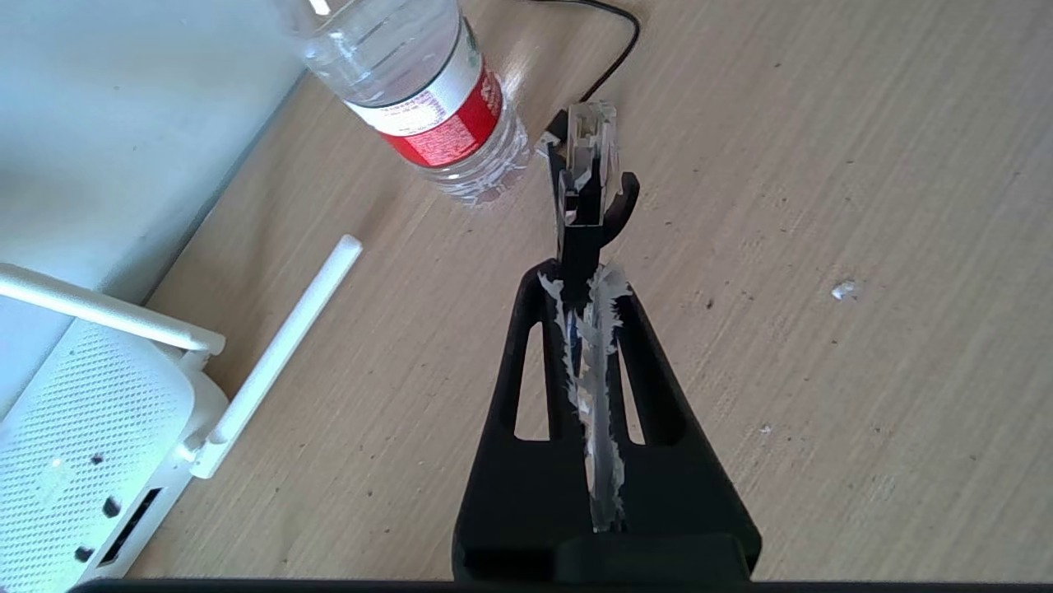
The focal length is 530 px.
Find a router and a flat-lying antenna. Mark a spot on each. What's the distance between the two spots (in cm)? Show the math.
Router: at (73, 460), depth: about 33.2 cm
Flat-lying antenna: at (276, 353), depth: about 32.2 cm
Gap in the image plane: about 15.2 cm
Depth gap = 33.2 - 32.2 = 1.0 cm
Straight-line distance = sqrt(gap in the image plane^2 + depth gap^2) = sqrt(15.2^2 + 1.0^2) = 15.2 cm
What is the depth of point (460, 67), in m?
0.225
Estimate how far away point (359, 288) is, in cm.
33.8
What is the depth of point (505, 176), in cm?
30.5
